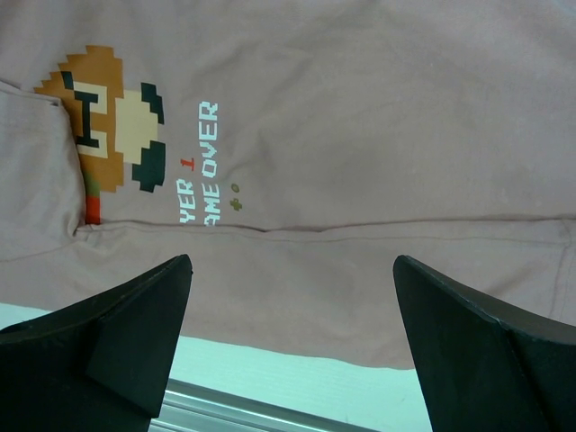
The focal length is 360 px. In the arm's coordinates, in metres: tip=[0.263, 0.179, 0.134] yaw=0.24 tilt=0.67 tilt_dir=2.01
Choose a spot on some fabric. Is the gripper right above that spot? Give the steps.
Fabric: pixel (294, 144)
Going straight down, the gripper lands at: (318, 210)
Error right in the picture ≈ -0.018 m
Error up in the picture ≈ 0.049 m
Picture right, in the arm's axes = (cos(yaw), sin(yaw)) = (cos(0.24), sin(0.24)) = (0.971, 0.238)
Picture up, in the arm's axes = (-sin(yaw), cos(yaw)) = (-0.238, 0.971)
Move = error right * picture right + error up * picture up = -0.018 * (0.971, 0.238) + 0.049 * (-0.238, 0.971) = (-0.029, 0.043) m
Target = tip + move = (0.263, 0.179) + (-0.029, 0.043) = (0.234, 0.222) m
Distance to move = sqrt((-0.029)^2 + 0.043^2) = 0.052 m
Lined up (within 0.02 m)? 0.052 >= 0.02, so no
